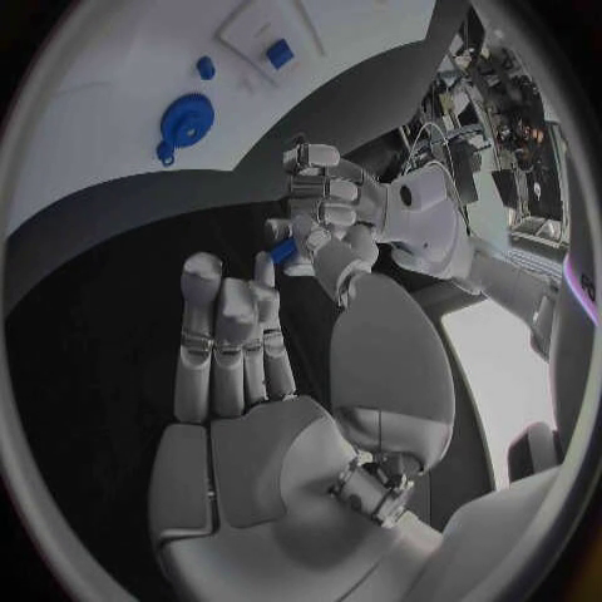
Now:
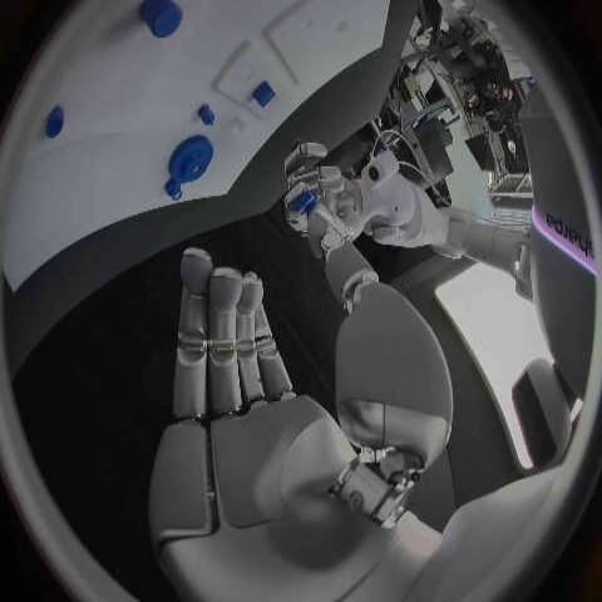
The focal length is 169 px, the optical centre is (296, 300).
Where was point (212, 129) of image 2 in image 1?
[214, 88]
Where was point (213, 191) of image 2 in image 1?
[215, 163]
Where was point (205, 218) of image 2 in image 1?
[207, 193]
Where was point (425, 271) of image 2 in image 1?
[434, 295]
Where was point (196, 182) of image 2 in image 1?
[192, 149]
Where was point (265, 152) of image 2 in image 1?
[280, 130]
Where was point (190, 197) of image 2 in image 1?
[184, 166]
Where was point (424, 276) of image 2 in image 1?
[432, 299]
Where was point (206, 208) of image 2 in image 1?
[208, 182]
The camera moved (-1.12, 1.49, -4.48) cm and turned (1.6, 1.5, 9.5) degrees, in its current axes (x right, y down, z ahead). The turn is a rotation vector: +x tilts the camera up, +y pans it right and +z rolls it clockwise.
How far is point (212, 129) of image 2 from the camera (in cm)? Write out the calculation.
In image 1: (214, 88)
Lens distortion: too large to triangulate
Estimated depth ≈ 15.2 cm
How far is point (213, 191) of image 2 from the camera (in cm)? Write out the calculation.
In image 1: (215, 163)
Lens distortion: too large to triangulate
Estimated depth ≈ 28.1 cm
